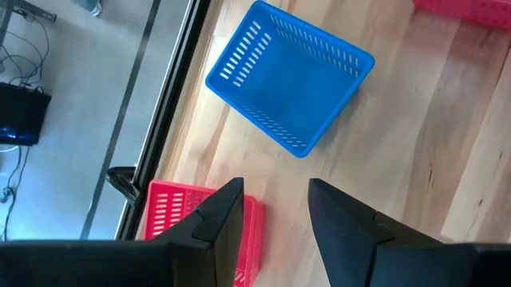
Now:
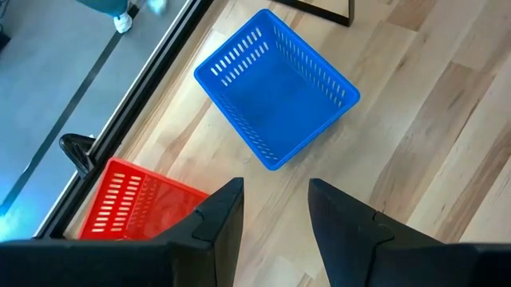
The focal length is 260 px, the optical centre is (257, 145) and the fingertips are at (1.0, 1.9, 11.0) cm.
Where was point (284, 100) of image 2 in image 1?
[299, 85]
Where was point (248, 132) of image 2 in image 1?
[270, 126]
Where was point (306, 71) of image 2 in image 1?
[314, 50]
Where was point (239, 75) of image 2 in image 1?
[249, 72]
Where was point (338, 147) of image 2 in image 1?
[365, 118]
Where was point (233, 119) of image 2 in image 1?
[253, 117]
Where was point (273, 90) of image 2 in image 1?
[286, 78]
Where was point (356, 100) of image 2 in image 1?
[371, 65]
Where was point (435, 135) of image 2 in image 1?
[472, 79]
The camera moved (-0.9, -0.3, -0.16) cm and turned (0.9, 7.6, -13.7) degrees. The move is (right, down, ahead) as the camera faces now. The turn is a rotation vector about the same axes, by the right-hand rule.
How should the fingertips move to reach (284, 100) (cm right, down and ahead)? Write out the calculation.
In image 1: (299, 85)
Lens distortion: small
Without the rotation = (299, 85) rotated by (-0.9, -7.6, 13.7) degrees = (277, 98)
Parallax in x = 277 - 284 = -7 px, too small to triangulate
Depth ≈ 32.0 cm
Right of the camera = (x - centre x) * depth / focal length = (284 - 257) * 32.0 / 260 = 3.3 cm
Down from the camera = (y - centre y) * depth / focal length = (100 - 145) * 32.0 / 260 = -5.5 cm
Offset = (right, down, depth) - fingertips = (3.3, -5.5, 32.0) - (1.0, 1.9, 11.0) = (2.3, -7.4, 21.0) cm
Between the fingers? no
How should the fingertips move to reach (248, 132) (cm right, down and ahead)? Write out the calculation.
In image 1: (270, 126)
Lens distortion: small
Without the rotation = (270, 126) rotated by (-0.9, -7.6, 13.7) degrees = (239, 130)
Parallax in x = 239 - 248 = -9 px, too small to triangulate
Depth ≈ 29.4 cm
Right of the camera = (x - centre x) * depth / focal length = (248 - 257) * 29.4 / 260 = -1.0 cm
Down from the camera = (y - centre y) * depth / focal length = (132 - 145) * 29.4 / 260 = -1.5 cm
Offset = (right, down, depth) - fingertips = (-1.0, -1.5, 29.4) - (1.0, 1.9, 11.0) = (-2.0, -3.4, 18.4) cm
Between the fingers? no
